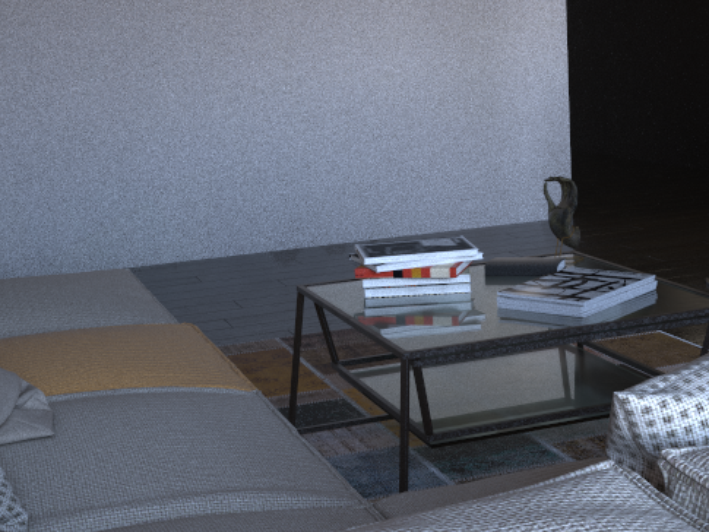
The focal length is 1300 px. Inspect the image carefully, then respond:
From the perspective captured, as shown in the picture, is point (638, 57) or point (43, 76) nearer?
point (43, 76)

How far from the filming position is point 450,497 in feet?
5.90

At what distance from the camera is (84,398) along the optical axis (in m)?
2.30

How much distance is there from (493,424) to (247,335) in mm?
1980

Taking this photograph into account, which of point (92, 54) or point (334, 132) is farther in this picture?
point (334, 132)

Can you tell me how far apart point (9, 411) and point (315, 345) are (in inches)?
87.0

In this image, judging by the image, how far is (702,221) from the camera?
6182 millimetres

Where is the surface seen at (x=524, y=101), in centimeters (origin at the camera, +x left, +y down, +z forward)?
(-84, -81, 639)

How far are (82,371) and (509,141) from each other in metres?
4.21

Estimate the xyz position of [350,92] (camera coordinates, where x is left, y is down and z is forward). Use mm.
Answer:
(18, -810, 6111)

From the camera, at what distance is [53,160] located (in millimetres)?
5753

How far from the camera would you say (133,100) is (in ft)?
19.1

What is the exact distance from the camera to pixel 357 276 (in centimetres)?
299

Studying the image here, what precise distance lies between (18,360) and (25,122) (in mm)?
3311

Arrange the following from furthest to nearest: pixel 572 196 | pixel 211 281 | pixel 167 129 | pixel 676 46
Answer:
pixel 676 46 → pixel 167 129 → pixel 211 281 → pixel 572 196

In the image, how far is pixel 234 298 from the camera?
509cm

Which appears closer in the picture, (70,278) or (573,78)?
(70,278)

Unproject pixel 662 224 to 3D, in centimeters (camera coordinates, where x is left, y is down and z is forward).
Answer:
(-148, -20, 617)

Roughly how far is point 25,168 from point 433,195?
6.24 ft

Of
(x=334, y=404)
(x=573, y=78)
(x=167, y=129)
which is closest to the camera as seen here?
(x=334, y=404)

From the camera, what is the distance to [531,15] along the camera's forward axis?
633cm

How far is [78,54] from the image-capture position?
5717 millimetres

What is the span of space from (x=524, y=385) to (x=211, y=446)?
3.70ft
